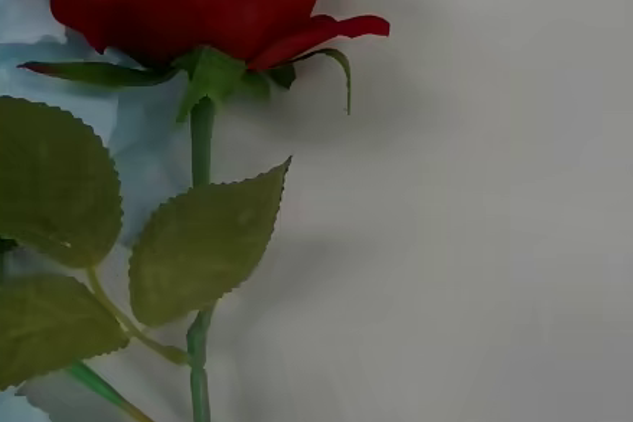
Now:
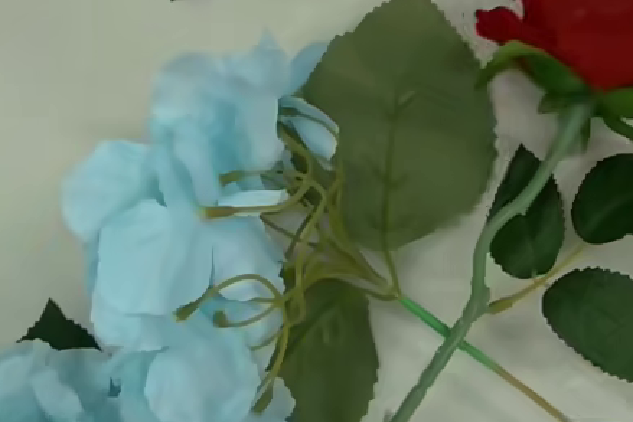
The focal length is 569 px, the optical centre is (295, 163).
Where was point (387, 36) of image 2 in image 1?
out of view
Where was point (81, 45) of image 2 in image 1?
out of view
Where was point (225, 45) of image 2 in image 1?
out of view
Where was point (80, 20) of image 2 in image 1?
out of view
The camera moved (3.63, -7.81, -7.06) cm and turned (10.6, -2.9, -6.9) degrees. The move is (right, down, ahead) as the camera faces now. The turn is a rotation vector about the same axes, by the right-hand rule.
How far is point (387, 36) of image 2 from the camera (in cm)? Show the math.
Match in image 1: out of view, so can't triangulate
Depth ≈ 24.4 cm
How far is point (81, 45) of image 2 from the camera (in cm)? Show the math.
Match in image 1: out of view, so can't triangulate
Depth ≈ 27.4 cm
